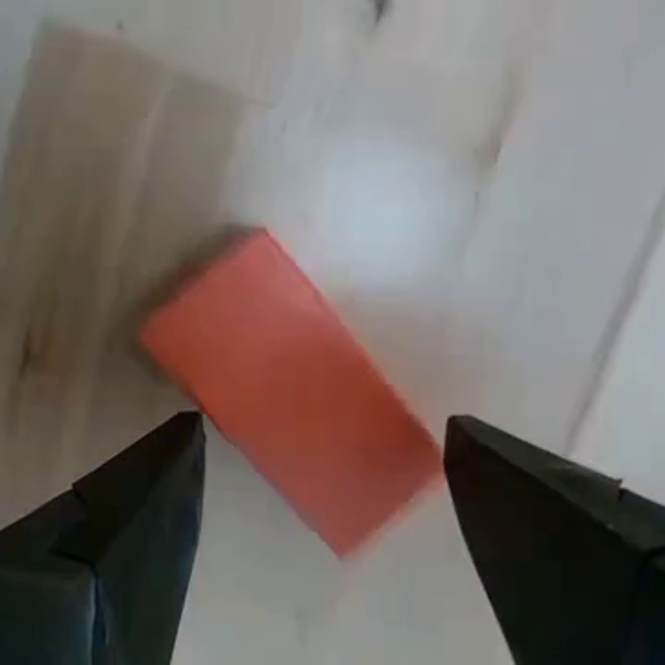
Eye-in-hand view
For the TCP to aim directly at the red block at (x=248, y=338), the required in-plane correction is 15 millimetres left and 19 millimetres up.
